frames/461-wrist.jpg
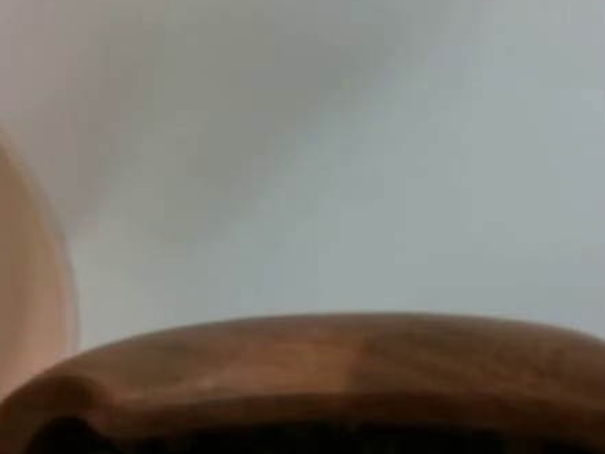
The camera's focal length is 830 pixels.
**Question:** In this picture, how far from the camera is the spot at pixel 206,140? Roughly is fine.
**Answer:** 33 cm

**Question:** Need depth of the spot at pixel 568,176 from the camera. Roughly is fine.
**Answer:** 41 cm

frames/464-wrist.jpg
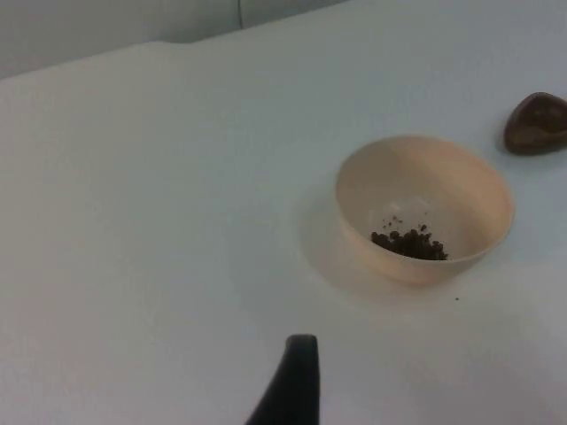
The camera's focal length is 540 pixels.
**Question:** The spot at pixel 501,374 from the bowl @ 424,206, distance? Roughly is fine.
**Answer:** 17 cm

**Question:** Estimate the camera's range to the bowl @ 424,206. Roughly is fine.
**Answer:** 52 cm

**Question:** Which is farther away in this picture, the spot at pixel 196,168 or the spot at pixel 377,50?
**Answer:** the spot at pixel 377,50

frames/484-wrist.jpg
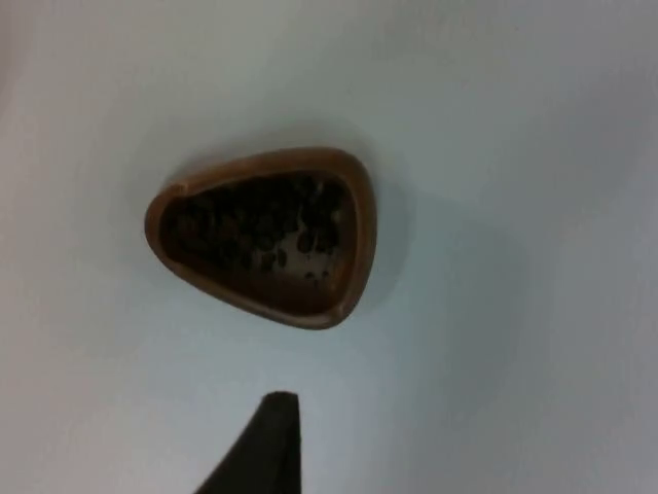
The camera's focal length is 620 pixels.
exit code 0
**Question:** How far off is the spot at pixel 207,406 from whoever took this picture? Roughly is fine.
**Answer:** 29 cm

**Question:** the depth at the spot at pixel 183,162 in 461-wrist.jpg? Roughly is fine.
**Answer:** 33 cm

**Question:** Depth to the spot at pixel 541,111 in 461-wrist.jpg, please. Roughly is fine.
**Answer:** 40 cm

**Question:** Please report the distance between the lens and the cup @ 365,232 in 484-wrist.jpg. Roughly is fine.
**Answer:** 26 cm

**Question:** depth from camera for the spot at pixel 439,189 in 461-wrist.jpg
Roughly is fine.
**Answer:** 38 cm

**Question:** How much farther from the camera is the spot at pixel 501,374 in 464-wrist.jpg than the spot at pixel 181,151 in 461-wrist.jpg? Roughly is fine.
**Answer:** 9 cm

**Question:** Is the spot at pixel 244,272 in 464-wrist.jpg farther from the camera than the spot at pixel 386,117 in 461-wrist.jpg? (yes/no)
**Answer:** yes

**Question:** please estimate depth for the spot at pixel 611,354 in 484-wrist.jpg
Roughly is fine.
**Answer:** 29 cm

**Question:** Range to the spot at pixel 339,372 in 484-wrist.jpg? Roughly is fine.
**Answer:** 29 cm

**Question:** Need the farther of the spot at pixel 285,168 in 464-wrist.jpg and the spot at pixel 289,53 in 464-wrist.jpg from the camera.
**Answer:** the spot at pixel 289,53 in 464-wrist.jpg

